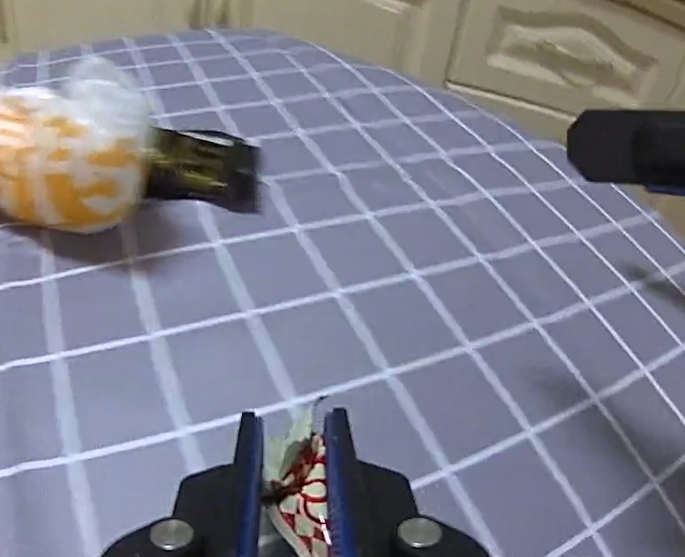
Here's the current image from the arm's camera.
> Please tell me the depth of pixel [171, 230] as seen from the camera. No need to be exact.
21 centimeters.
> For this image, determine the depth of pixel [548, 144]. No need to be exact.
32 centimeters.
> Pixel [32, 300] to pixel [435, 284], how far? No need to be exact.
15 centimeters.
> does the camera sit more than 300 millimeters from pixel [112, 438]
No.
